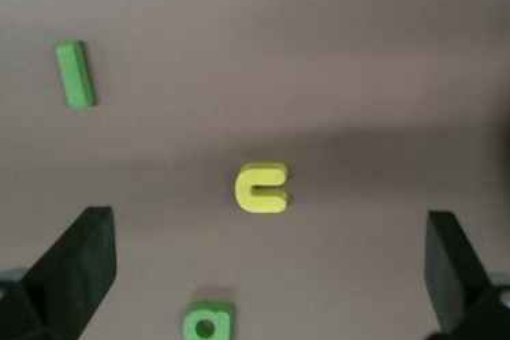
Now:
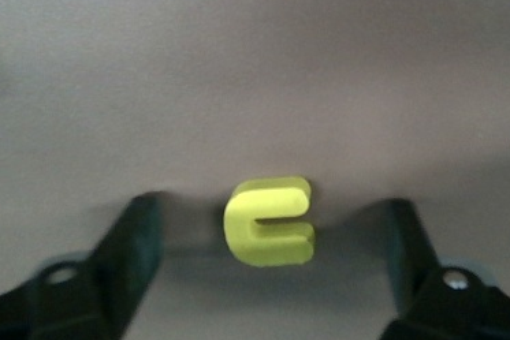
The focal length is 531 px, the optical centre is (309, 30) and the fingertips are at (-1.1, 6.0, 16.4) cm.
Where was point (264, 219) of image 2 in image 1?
[258, 186]
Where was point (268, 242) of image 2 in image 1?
[259, 199]
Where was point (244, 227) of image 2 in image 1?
[246, 189]
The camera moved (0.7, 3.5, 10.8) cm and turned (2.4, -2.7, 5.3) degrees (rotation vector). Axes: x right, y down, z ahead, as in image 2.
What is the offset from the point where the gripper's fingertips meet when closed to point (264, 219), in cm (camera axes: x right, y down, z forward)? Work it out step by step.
In image 1: (258, 186)
Lens distortion: small
Corrected for the turn = (258, 186) rotated by (-2.4, 2.7, -5.3) degrees = (298, 213)
Parallax in x = 298 - 264 = 34 px
Pixels from centre = 298 - 309 = -11 px
Depth = (focal length * move right - pixels from centre * move ahead) / parallax = (531 * 0.7 - (-11) * 10.8) / 34 = (371.7 - (-118.8)) / 34 = 490.5 / 34 = 14.4 cm
Right of the camera = (x - centre x) * depth / focal length = (264 - 309) * 14.4 / 531 = -1.2 cm
Down from the camera = (y - centre y) * depth / focal length = (219 - 30) * 14.4 / 531 = 5.1 cm
From the fingertips = (right, down, depth) - fingertips = (-1.2, 5.1, 14.4) - (-1.1, 6.0, 16.4) = (-0.1, -0.9, -2.0) cm
Between the fingers? maybe
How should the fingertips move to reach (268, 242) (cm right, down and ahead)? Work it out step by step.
In image 1: (259, 199)
Lens distortion: small, but the shift is too small to rely on once the turn is undone
Estimated depth ~ 14.4 cm
Right of the camera = (x - centre x) * depth / focal length = (268 - 309) * 14.4 / 531 = -1.1 cm
Down from the camera = (y - centre y) * depth / focal length = (242 - 30) * 14.4 / 531 = 5.7 cm
From the fingertips = (right, down, depth) - fingertips = (-1.1, 5.7, 14.4) - (-1.1, 6.0, 16.4) = (0.0, -0.3, -2.0) cm
Between the fingers? yes
